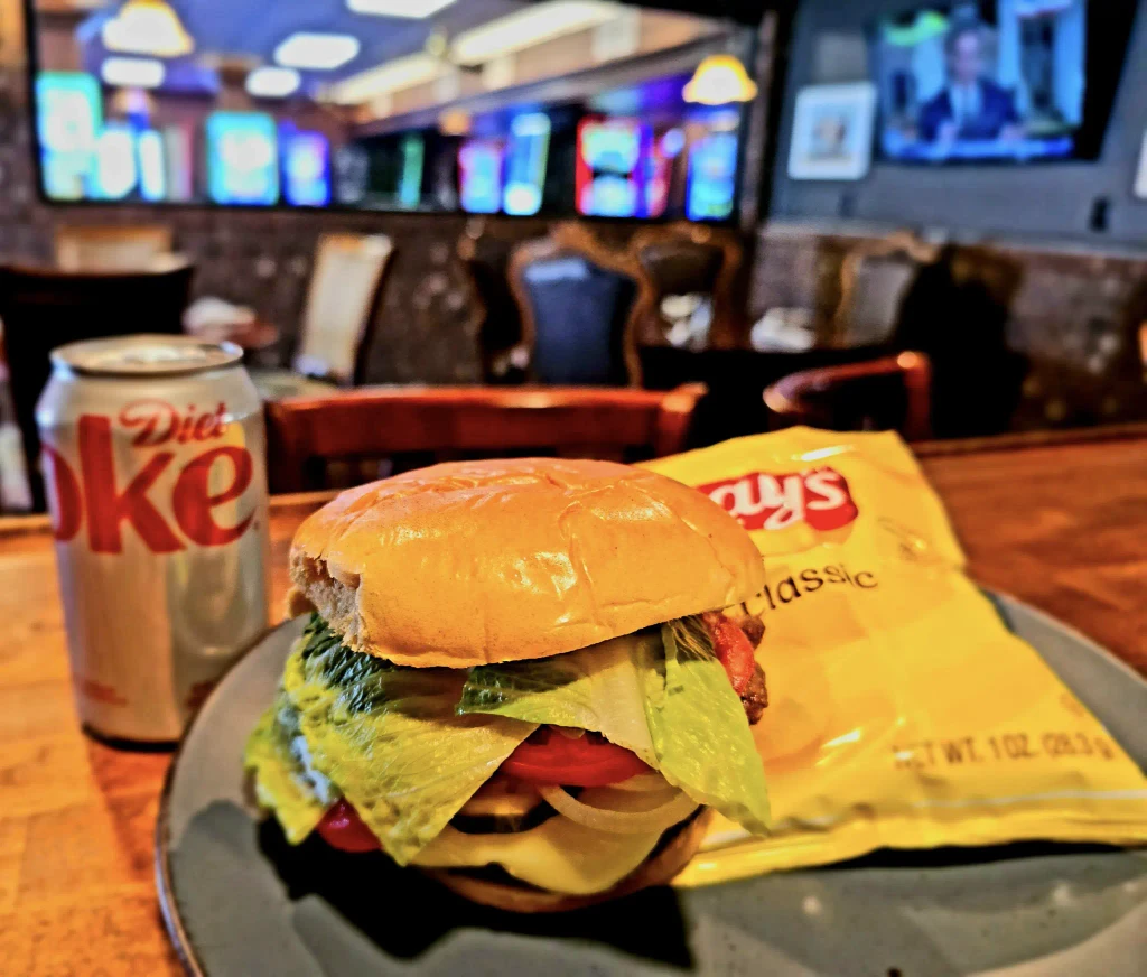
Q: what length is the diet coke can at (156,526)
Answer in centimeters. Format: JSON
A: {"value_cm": 11.3}
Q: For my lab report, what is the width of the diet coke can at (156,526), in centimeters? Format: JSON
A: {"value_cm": 5.9}
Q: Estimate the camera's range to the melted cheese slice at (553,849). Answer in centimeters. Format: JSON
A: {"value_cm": 33.0}
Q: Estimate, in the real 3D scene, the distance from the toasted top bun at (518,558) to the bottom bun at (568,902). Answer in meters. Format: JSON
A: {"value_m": 0.089}
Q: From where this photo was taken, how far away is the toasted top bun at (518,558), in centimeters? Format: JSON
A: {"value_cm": 33.1}
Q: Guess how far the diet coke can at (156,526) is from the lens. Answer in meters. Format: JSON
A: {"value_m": 0.357}
